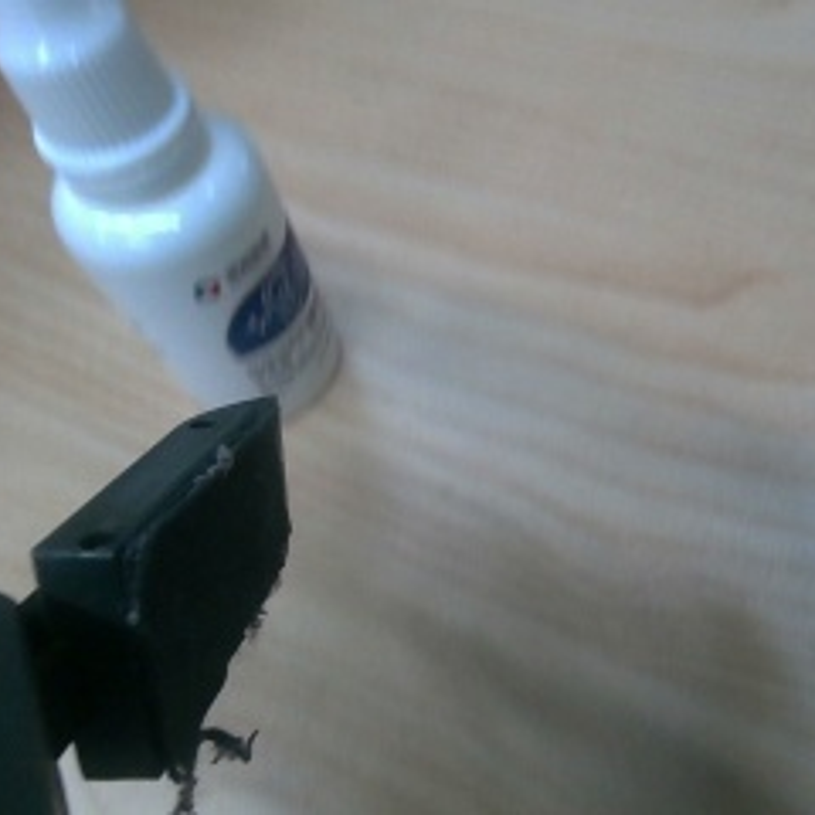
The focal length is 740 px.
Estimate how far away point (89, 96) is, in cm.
8.3
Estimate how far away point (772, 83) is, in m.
0.18
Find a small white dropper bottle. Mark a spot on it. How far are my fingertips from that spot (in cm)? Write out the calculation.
Where the fingertips would meet: at (559, 450), depth ≈ 11.2 cm
Small white dropper bottle: at (181, 212), depth ≈ 9.8 cm
Ahead = object depth − fingertip depth = 9.8 − 11.2 = -1.4 cm
Right of the fingertips ≈ -5.1 cm
Down from the fingertips ≈ -3.2 cm
Total distance = √(ahead² + right² + down²) = √((-1.4)² + (-5.1)² + (-3.2)²) = 6.2 cm
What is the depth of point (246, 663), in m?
0.12
